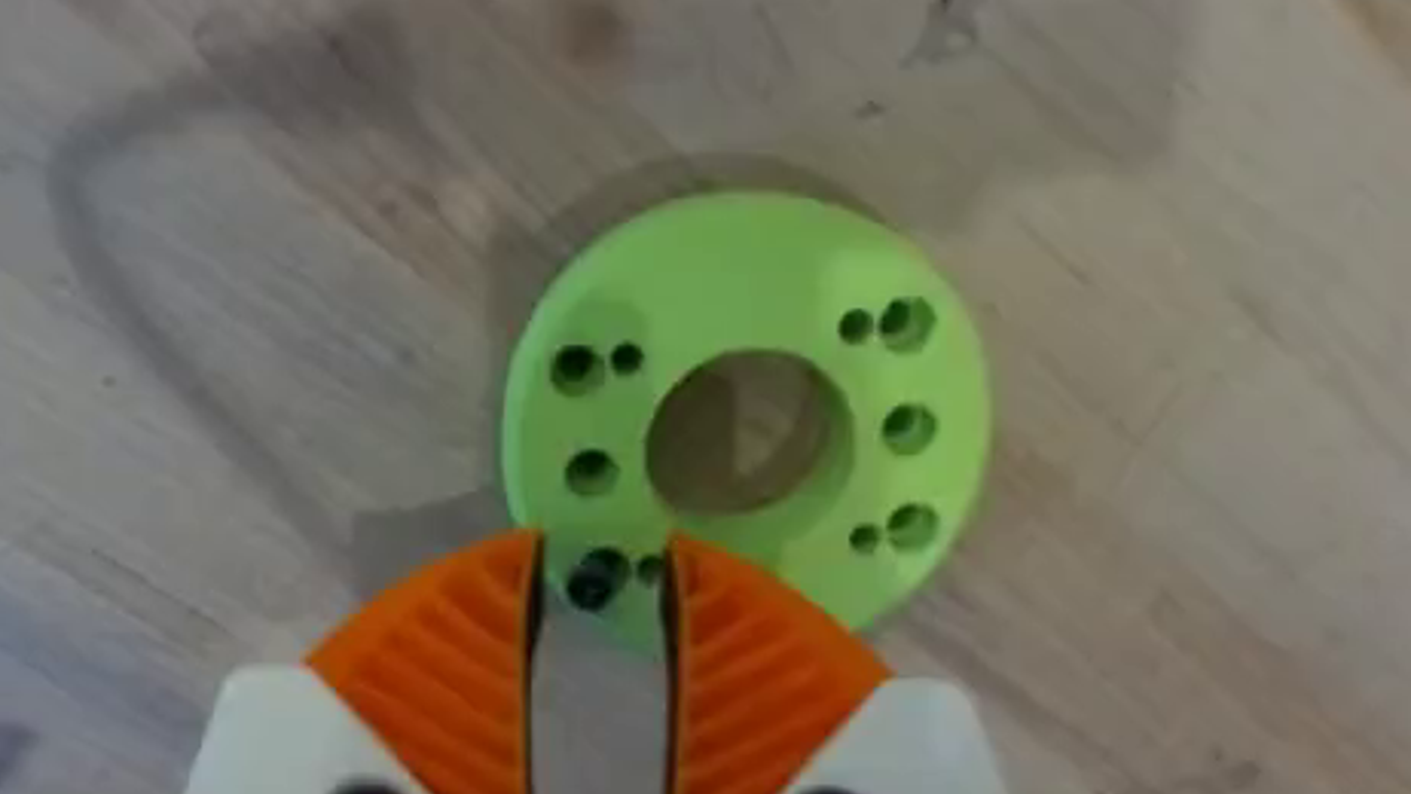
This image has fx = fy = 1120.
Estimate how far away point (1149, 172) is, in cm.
20.4
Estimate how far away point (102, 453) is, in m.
0.210
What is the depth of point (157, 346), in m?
0.204
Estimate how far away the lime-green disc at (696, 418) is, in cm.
19.9
